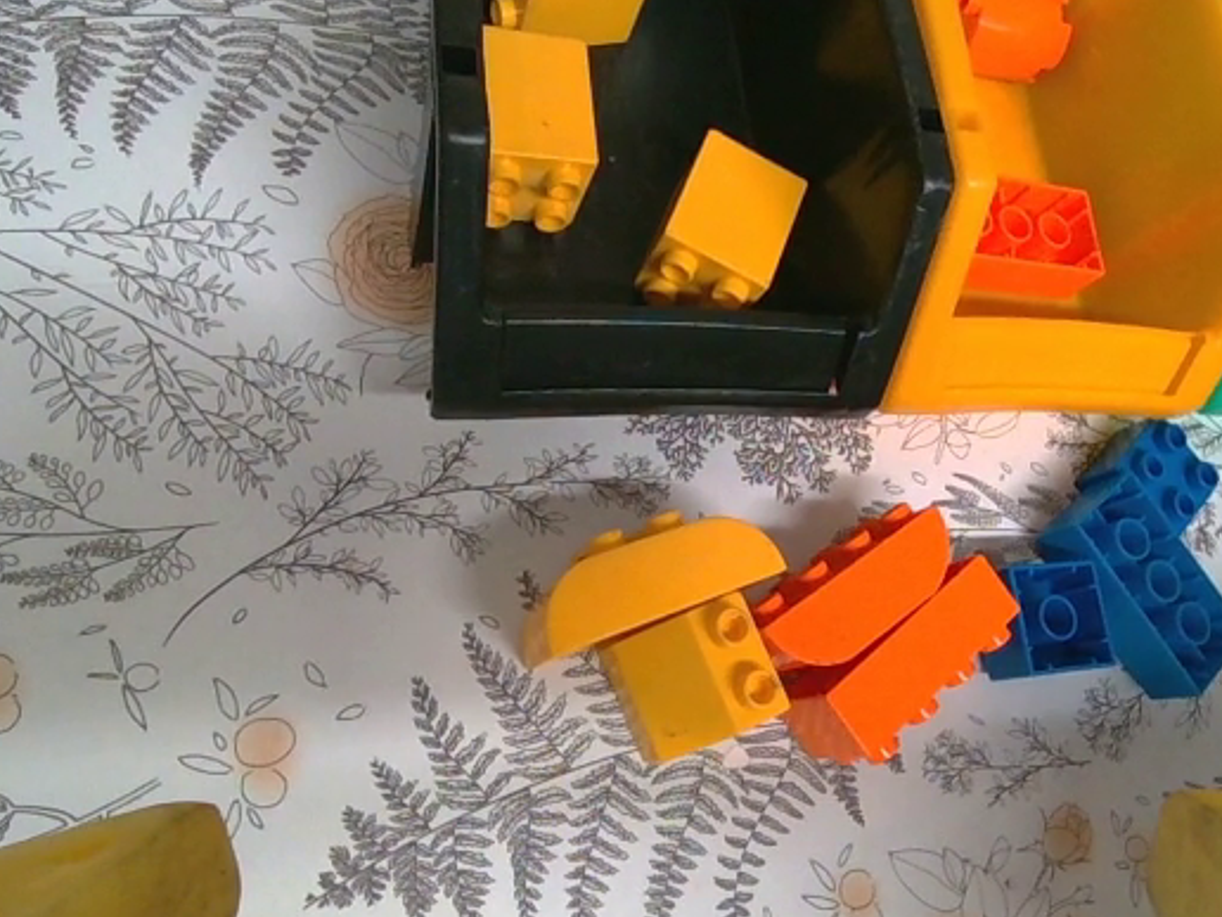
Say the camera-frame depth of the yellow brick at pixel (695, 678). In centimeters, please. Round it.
The yellow brick at pixel (695, 678) lies at roughly 22 centimeters from the camera.
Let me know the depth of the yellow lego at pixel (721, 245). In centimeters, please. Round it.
In this image, the depth of the yellow lego at pixel (721, 245) is roughly 25 centimeters.
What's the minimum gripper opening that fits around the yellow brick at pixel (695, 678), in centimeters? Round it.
From the image, the width of the yellow brick at pixel (695, 678) is estimated at 4 centimeters.
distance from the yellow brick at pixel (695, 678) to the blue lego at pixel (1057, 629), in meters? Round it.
Between the yellow brick at pixel (695, 678) and the blue lego at pixel (1057, 629), the distance is 0.12 meters.
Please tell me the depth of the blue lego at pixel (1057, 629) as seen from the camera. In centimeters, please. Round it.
The blue lego at pixel (1057, 629) is at a depth of 27 centimeters.
